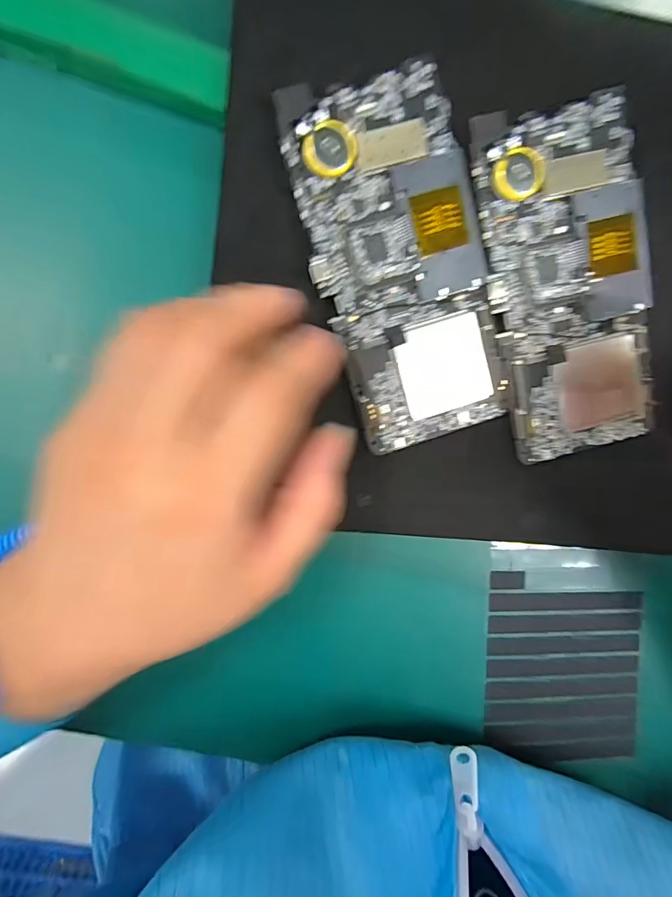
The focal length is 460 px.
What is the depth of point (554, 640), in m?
0.247
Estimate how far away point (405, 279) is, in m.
0.201
